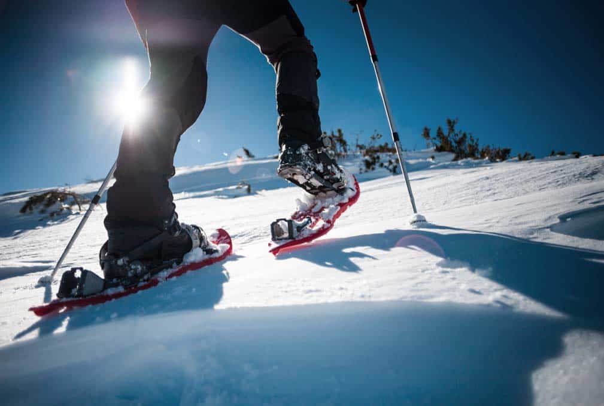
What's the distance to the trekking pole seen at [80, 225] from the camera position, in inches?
42.8 in
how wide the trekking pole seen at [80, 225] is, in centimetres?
1.8 cm
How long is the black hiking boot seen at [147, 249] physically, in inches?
11.5 in
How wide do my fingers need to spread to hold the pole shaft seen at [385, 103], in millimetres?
21 mm
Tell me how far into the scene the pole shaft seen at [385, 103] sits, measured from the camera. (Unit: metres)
1.191 m
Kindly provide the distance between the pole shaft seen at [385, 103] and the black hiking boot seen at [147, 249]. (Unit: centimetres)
94.3 cm
